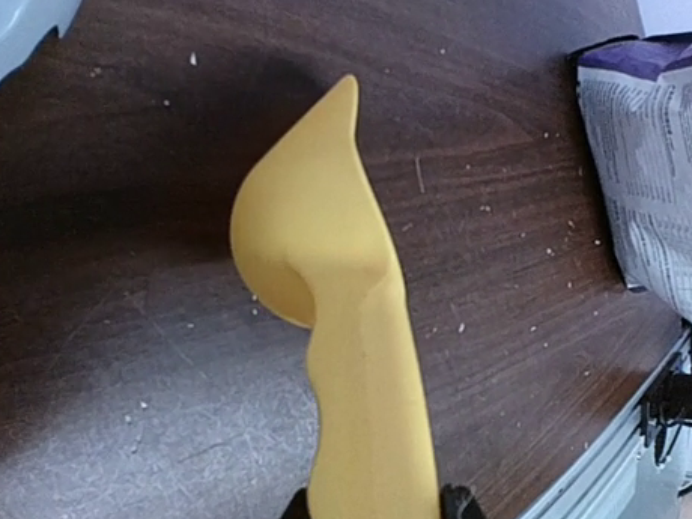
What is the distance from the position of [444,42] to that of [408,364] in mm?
239

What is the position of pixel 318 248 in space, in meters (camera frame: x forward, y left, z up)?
(0.122, 0.007, 0.003)

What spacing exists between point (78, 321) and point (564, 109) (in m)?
0.393

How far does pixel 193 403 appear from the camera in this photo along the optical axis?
0.172 m

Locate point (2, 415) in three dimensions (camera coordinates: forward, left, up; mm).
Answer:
(127, 107, -48)

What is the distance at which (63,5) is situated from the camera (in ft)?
0.415

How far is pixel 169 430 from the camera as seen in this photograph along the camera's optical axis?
0.165 metres

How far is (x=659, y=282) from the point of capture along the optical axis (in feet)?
1.224

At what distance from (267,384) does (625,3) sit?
2.344 feet

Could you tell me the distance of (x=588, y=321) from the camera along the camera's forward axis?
0.399 meters

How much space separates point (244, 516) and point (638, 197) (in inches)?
13.61

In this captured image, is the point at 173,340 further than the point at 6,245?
Yes

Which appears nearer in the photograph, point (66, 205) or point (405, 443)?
point (405, 443)

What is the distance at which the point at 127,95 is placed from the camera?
0.159 m

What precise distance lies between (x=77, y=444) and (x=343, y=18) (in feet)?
0.702

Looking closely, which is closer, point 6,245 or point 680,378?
point 6,245

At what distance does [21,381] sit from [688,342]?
87.6 centimetres

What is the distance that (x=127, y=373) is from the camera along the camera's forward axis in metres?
0.157

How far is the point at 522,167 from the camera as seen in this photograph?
331 mm

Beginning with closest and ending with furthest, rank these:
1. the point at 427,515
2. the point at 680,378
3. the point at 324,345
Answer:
the point at 427,515 → the point at 324,345 → the point at 680,378

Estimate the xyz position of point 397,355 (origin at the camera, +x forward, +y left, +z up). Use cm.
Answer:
(10.1, -1.0, -2.0)

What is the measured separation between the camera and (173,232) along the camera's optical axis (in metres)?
0.171

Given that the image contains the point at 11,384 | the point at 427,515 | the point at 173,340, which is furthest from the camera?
the point at 173,340
